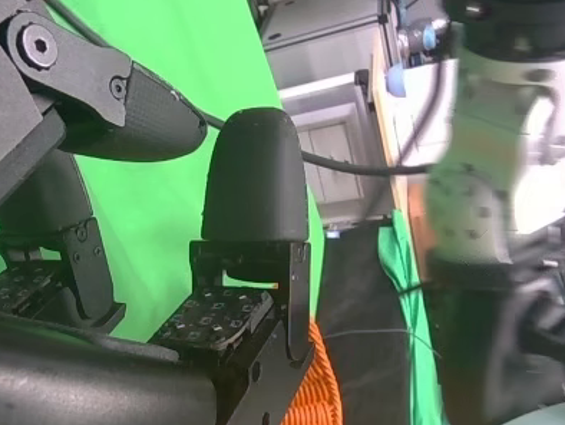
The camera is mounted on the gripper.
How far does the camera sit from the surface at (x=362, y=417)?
39.9 inches
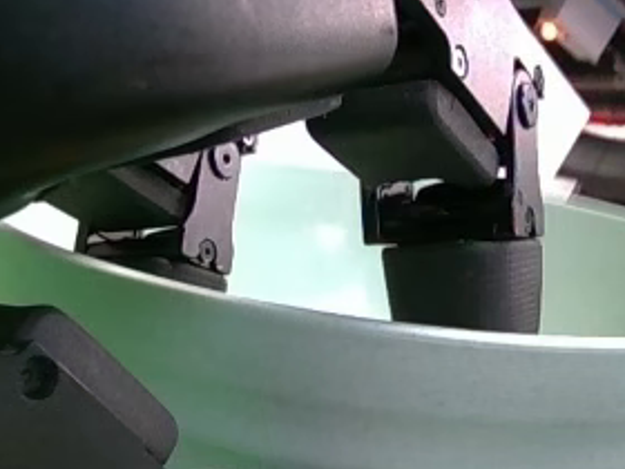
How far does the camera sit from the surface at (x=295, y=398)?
5.6 inches
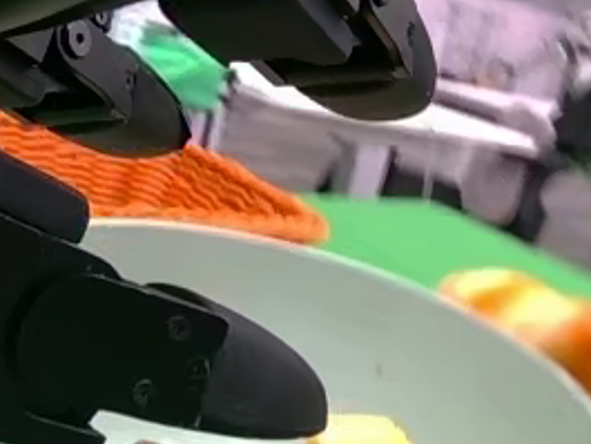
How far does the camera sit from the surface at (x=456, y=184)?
79.7 inches
